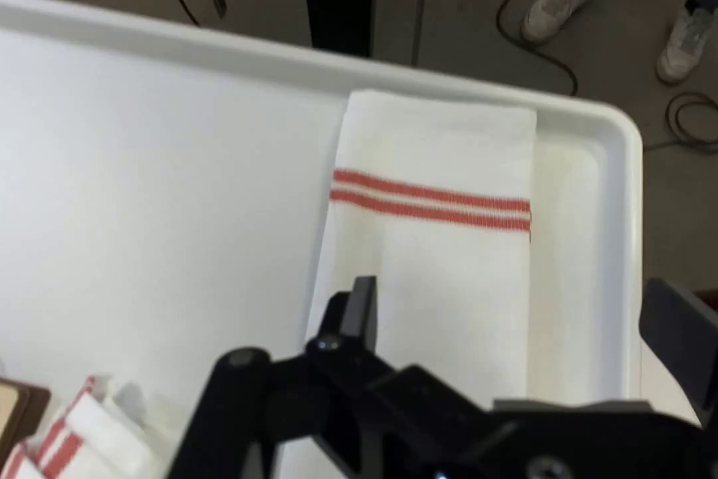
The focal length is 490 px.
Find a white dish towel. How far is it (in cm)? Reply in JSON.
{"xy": [428, 215], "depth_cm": 33.8}
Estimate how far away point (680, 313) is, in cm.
14.0
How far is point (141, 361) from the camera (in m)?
0.30
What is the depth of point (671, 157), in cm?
128.4
